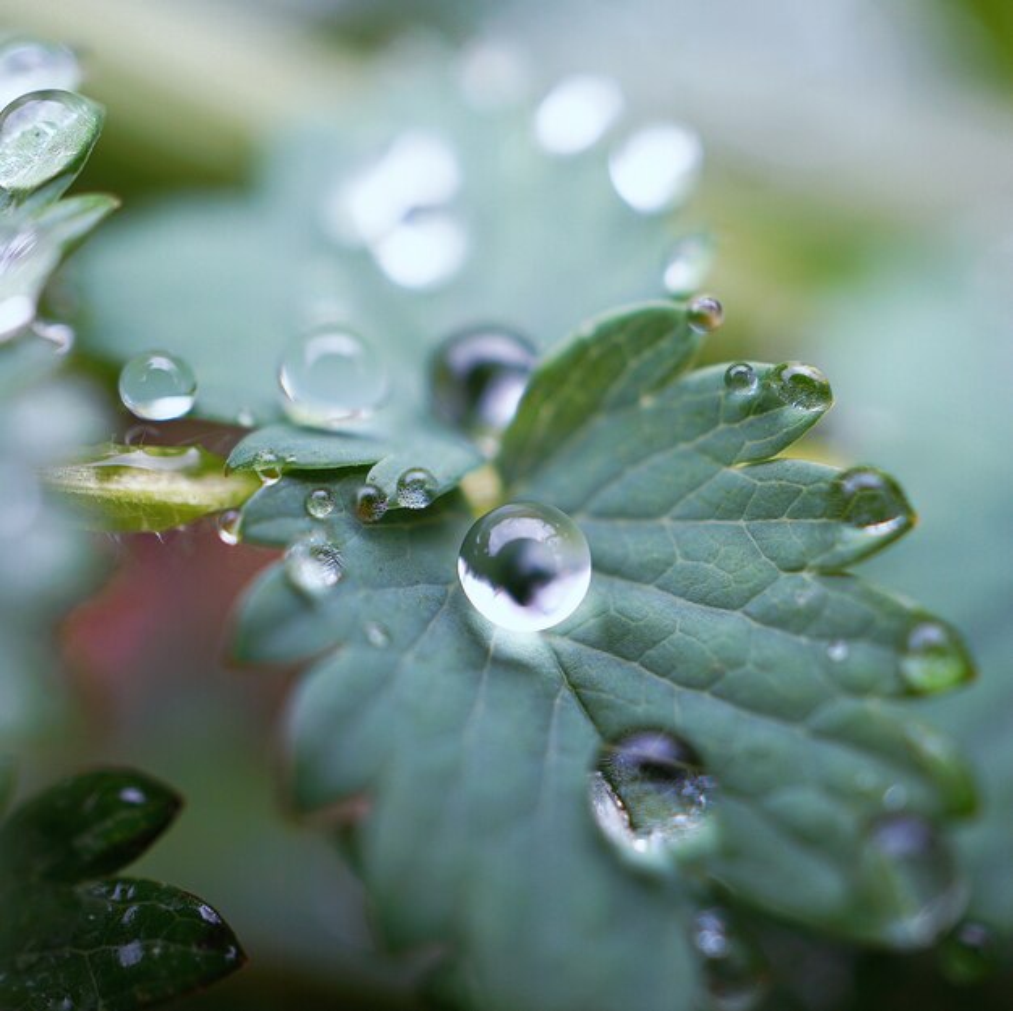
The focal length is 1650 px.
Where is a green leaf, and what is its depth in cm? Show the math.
Location: (345, 283)
Opposite edges: (83, 337), (665, 215)
Span in pixels = √((665 − 83)² + (337 − 215)²) = 595 px
Actual span ≈ 2.8 cm
Distance = focal length × actual span ÷ span in pixels = 1650 × 2.8 ÷ 595 = 7.8 cm
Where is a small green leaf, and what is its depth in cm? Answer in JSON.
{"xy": [151, 486], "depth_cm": 5.5}
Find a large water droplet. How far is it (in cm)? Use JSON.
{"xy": [525, 566], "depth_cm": 5.5}
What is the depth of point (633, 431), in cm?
6.0
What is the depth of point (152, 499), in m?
0.055
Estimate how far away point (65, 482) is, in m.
0.056
